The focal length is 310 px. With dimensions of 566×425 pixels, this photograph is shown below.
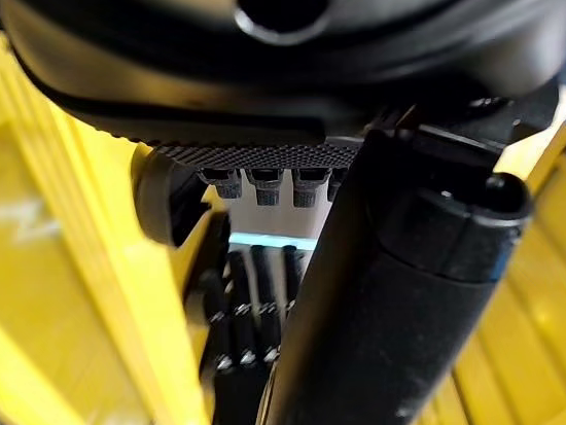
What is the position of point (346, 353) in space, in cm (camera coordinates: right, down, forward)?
(1.6, 3.5, 7.6)

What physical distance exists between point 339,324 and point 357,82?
0.181 ft

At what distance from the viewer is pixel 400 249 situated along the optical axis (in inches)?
2.52

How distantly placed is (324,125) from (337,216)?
2.3 cm

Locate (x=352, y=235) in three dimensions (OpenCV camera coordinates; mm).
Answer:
(16, 5, 70)

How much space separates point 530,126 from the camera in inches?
2.43

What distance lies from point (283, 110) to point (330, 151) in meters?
0.020

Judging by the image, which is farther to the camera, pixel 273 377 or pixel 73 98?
pixel 273 377

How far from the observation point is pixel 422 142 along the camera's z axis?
0.061 m

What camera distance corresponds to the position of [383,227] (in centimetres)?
6.5

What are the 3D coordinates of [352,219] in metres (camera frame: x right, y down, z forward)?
(0.016, 0.002, 0.070)

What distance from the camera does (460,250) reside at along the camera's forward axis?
0.060 m

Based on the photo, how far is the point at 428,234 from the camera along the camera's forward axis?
2.38 inches

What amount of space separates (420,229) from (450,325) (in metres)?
0.025

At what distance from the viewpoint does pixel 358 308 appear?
0.239 ft

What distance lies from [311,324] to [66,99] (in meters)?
0.078

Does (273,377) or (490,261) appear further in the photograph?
(273,377)

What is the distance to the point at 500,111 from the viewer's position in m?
0.057

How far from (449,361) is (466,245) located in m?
0.032

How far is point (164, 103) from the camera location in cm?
6.5

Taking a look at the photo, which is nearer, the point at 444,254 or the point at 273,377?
the point at 444,254
